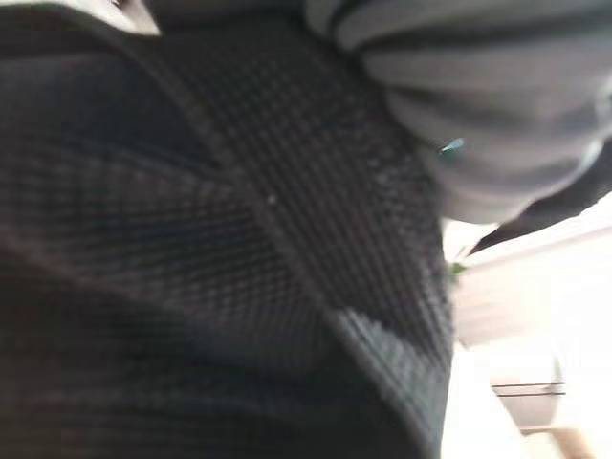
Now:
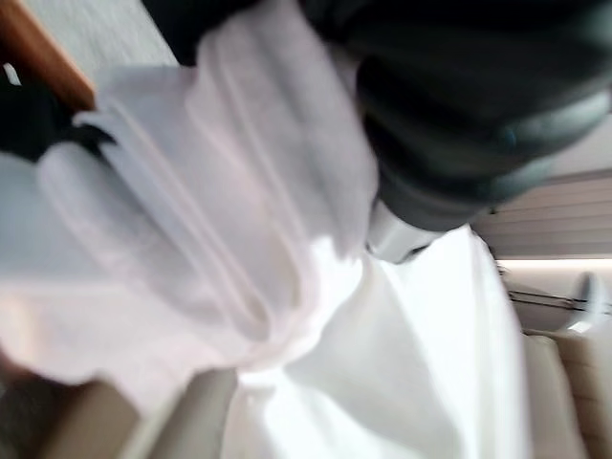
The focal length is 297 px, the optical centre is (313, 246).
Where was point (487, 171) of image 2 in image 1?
on the gripper
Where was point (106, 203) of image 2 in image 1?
out of view
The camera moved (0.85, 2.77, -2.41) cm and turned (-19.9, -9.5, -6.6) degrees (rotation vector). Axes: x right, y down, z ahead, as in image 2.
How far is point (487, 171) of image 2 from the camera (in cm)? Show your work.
In image 1: it moves with the camera, so can't triangulate
Depth by eye: about 6.2 cm
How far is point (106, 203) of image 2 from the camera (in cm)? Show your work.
In image 1: out of view, so can't triangulate
Depth by eye: about 7.1 cm
